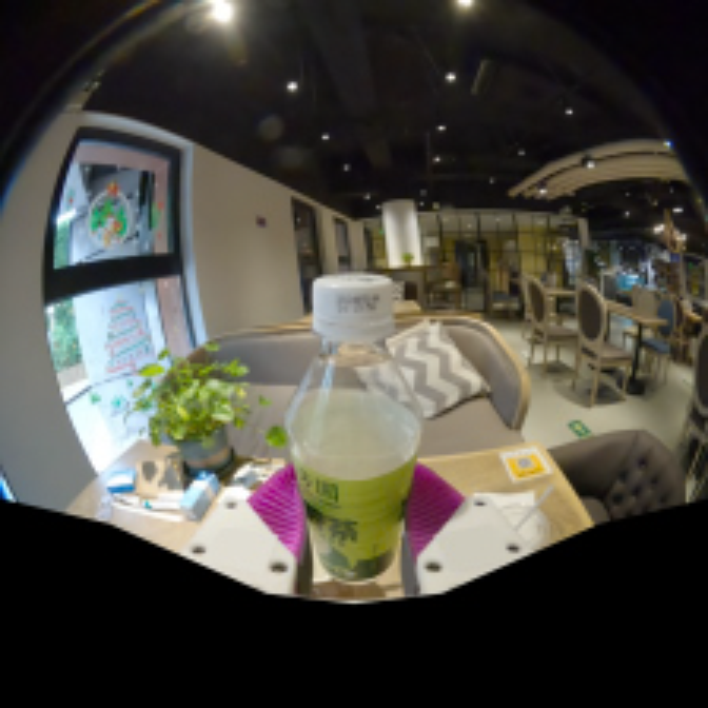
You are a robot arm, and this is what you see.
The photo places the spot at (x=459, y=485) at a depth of 45.5 cm.
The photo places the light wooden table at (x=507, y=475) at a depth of 44.7 cm.
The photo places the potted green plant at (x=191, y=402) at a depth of 46.5 cm.
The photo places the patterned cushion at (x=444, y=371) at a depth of 115.6 cm.
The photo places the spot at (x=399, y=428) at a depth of 8.8 cm.
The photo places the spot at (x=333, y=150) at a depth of 308.1 cm.
